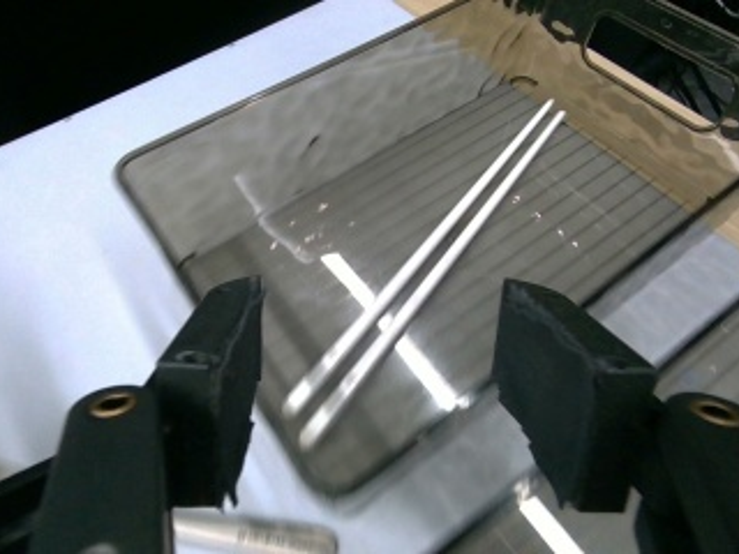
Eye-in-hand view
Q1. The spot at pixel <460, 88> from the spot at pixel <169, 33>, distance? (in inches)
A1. 8.6 inches

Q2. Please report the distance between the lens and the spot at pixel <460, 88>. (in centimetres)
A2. 31.0 centimetres

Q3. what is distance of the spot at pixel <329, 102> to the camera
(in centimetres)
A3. 25.1 centimetres

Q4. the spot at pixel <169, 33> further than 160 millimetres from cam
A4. yes

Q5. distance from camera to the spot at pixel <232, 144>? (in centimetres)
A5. 23.0 centimetres

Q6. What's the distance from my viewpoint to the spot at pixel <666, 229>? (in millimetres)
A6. 272 millimetres

